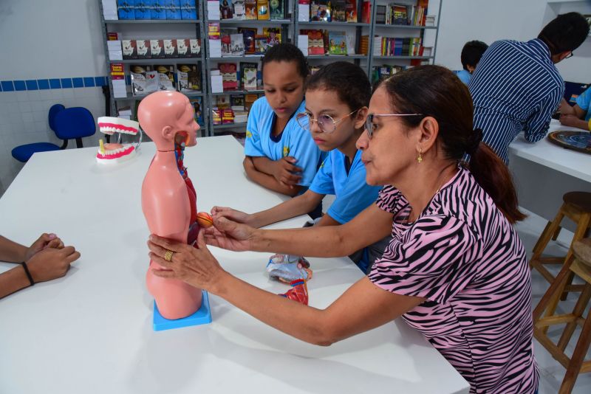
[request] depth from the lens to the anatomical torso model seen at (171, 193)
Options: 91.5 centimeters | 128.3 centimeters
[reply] 91.5 centimeters
